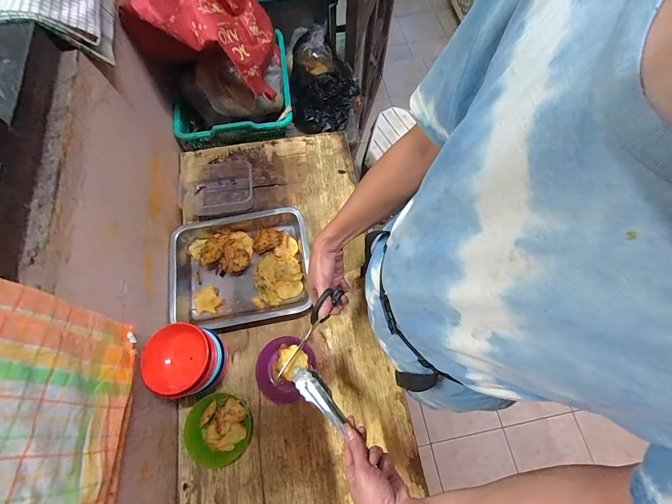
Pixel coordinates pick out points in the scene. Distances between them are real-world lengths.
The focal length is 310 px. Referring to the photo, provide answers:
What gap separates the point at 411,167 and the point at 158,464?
2.062 ft

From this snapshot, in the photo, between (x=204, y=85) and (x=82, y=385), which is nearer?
(x=82, y=385)

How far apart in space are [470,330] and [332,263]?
0.304 metres

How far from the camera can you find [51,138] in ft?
1.407

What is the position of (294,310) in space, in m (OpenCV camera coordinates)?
(-0.084, 0.120, 0.629)

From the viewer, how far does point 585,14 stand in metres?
0.177

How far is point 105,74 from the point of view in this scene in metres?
0.539

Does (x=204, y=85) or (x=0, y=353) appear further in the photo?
(x=204, y=85)

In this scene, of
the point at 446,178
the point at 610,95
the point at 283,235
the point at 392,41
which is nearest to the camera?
the point at 610,95

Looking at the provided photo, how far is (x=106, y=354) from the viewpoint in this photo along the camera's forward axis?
419mm

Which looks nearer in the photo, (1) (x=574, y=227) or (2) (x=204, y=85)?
(1) (x=574, y=227)

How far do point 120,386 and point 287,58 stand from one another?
947 millimetres

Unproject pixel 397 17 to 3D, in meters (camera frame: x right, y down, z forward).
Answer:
(0.416, -1.599, 2.101)

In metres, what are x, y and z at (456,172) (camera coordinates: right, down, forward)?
(0.105, -0.069, 0.270)

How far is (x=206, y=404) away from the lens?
1.912ft

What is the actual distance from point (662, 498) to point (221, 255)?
2.234 feet

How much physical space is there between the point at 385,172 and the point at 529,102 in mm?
283

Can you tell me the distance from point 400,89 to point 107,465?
2103 millimetres

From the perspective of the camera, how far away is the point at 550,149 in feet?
0.604

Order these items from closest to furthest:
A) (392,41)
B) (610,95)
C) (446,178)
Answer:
(610,95)
(446,178)
(392,41)

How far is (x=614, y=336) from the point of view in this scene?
169 mm

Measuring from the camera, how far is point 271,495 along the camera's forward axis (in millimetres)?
552

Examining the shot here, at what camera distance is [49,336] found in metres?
0.349
